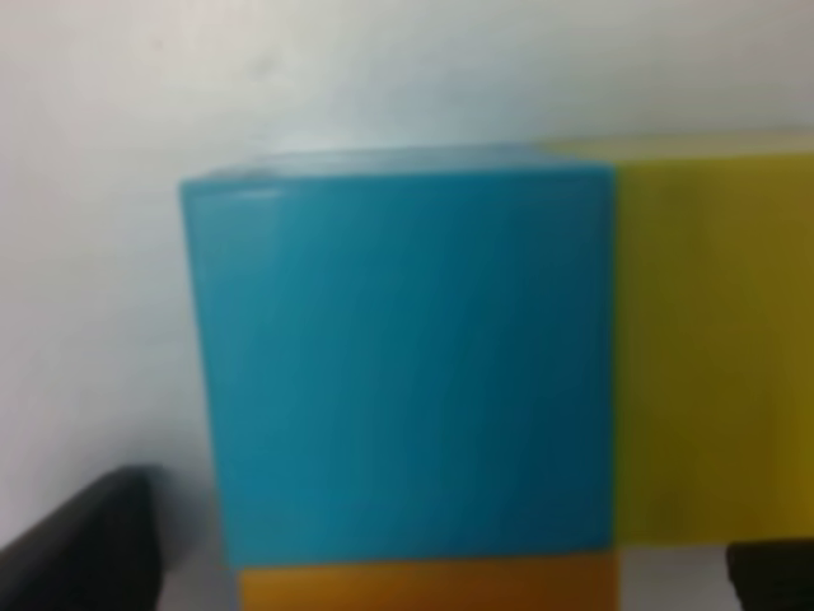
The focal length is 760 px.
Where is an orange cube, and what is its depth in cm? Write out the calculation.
Pixel: (426, 588)
Endpoints: (241, 580), (617, 580)
Size in pixels = 617 - 241 = 376 px
Real size ≈ 3.9 cm
Distance from the camera = focal length × real size / size in pixels = 760 × 3.9 / 376 = 7.9 cm
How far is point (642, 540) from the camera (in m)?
0.078
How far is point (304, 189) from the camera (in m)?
0.066
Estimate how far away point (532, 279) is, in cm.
6.9
